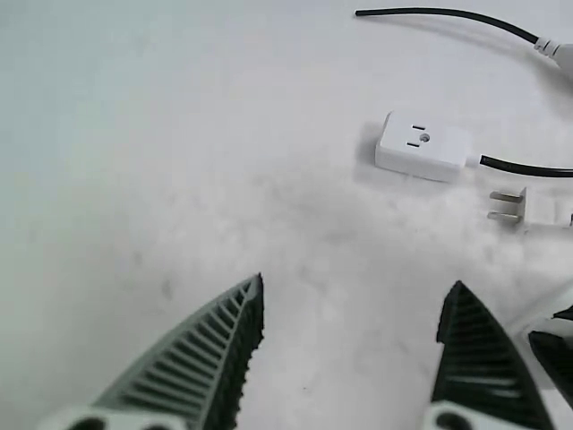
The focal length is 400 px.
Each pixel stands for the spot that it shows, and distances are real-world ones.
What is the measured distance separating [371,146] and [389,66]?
6.8 cm

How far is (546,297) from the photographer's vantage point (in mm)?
201

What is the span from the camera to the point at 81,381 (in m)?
0.22

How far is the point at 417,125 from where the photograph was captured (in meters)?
0.23

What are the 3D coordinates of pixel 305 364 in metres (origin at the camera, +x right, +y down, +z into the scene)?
(0.009, 0.075, 0.204)

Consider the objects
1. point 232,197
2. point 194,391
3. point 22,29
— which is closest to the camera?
point 194,391

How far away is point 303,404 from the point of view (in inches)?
7.70

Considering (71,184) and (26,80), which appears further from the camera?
(26,80)

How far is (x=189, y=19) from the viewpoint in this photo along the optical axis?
0.34 m

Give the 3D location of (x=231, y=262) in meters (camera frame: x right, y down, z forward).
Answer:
(-0.032, 0.028, 0.234)

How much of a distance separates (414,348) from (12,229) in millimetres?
258

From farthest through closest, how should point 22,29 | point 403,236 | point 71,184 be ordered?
point 22,29, point 71,184, point 403,236

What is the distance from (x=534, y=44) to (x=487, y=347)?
0.812 ft

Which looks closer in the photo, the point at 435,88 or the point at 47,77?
the point at 435,88

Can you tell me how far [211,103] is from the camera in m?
0.29

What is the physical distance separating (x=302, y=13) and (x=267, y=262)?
0.21 m

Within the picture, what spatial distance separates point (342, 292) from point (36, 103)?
28.0 centimetres

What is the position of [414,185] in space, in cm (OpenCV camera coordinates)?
(7.5, -1.7, 23.9)

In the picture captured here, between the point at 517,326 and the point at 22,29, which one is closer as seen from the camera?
the point at 517,326

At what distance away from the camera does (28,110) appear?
31.6 centimetres

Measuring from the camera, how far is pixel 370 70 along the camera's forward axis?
0.930 feet

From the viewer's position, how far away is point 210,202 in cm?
25.4

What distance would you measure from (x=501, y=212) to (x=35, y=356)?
0.27 metres
